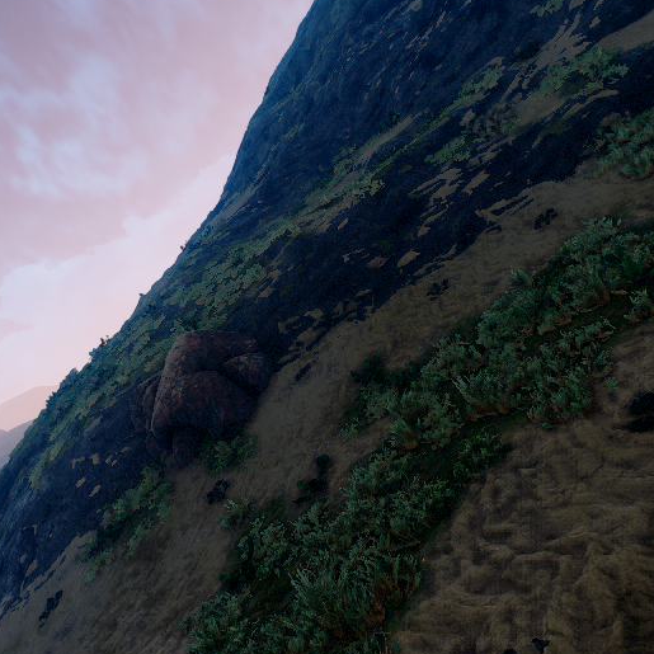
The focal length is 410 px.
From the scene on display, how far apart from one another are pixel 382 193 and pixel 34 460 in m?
19.9

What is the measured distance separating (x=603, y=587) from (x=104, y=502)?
14296 mm

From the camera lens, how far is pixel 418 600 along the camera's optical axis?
2898mm

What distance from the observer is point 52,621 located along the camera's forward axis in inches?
400

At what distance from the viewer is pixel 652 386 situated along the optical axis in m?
3.43

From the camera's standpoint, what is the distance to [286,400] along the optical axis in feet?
34.0

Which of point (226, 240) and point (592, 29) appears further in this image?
point (226, 240)

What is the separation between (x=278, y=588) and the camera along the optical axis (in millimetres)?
4649

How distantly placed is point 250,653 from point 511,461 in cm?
284

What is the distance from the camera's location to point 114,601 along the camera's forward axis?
8.65 metres

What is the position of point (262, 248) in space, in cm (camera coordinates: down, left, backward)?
(-331, 270, -1716)

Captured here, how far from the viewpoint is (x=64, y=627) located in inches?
370

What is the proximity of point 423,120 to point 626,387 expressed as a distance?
55.2 feet

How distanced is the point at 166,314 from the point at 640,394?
20211 mm

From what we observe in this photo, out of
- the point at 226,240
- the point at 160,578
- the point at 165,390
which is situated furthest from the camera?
the point at 226,240

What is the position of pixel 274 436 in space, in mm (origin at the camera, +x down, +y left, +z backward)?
(2532, 1197, -9467)

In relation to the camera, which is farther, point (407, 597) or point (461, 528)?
point (461, 528)

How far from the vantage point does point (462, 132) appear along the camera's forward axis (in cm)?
1343

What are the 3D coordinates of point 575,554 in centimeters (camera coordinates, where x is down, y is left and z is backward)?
(140, -153, -245)

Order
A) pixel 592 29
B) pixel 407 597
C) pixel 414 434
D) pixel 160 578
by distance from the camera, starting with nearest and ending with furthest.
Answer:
pixel 407 597, pixel 414 434, pixel 160 578, pixel 592 29

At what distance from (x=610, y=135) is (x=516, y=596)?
10851 mm

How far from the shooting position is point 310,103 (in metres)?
29.4

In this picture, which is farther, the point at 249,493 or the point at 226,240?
the point at 226,240
